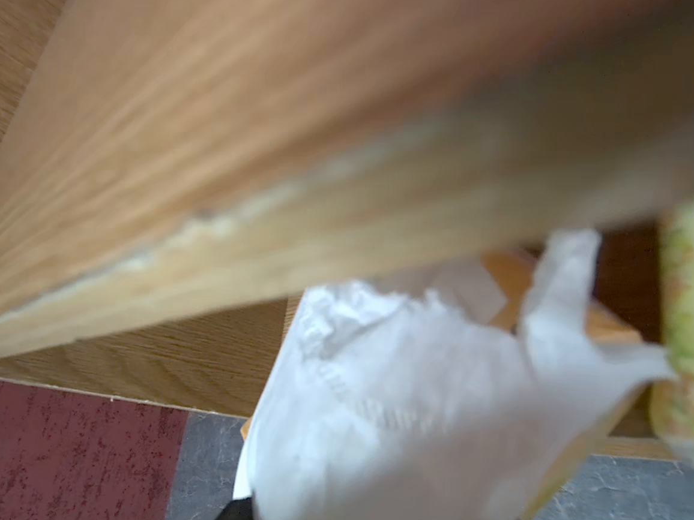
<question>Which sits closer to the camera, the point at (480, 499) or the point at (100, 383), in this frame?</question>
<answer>point at (480, 499)</answer>
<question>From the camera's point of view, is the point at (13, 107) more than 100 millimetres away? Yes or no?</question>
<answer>yes</answer>
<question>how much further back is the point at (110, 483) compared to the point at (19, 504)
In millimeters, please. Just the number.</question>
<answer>78</answer>
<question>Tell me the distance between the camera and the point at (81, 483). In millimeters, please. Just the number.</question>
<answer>537</answer>
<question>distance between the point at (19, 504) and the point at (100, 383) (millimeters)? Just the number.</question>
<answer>486</answer>
